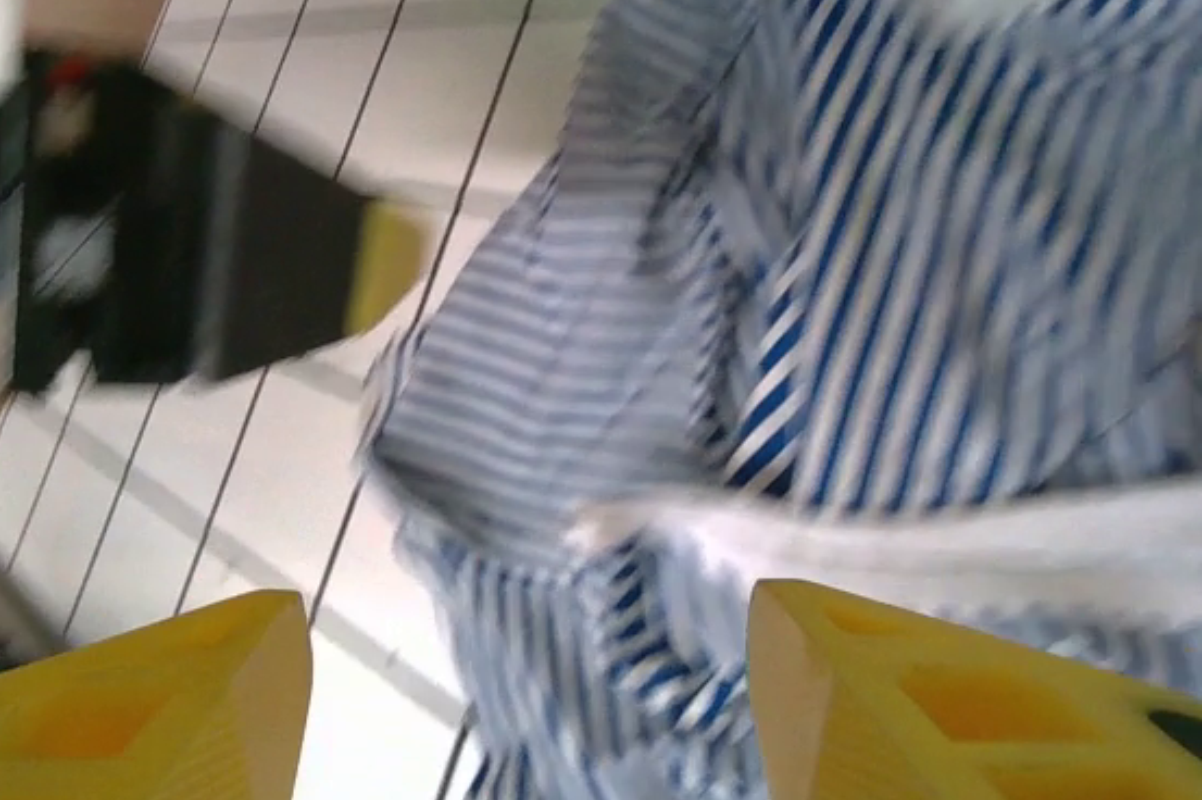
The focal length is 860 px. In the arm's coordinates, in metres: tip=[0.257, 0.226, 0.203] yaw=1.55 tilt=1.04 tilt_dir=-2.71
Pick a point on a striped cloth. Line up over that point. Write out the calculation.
Striped cloth: at (855, 218)
Spot straight below the gripper: (944, 667)
Error right in the image ≈ 0.005 m, ignoring height (the point only appears left of the landing spot because of the viewpoint)
Error up in the image ≈ 0.127 m
Image right, in the arm's axes = (cos(yaw), sin(yaw)) = (cos(1.55), sin(1.55)) = (0.021, 1.000)
Image up, in the arm's axes = (-sin(yaw), cos(yaw)) = (-1.000, 0.021)
Move = error right × image right + error up × image up = 0.005 × (0.021, 1.000) + 0.127 × (-1.000, 0.021) = (-0.127, 0.008) m
New position = tip + move = (0.257, 0.226) + (-0.127, 0.008) = (0.130, 0.234) m
Distance to move = √((-0.127)² + 0.008²) = 0.127 m
Already lined up (within 0.02 m)? 0.127 ≥ 0.02, so no
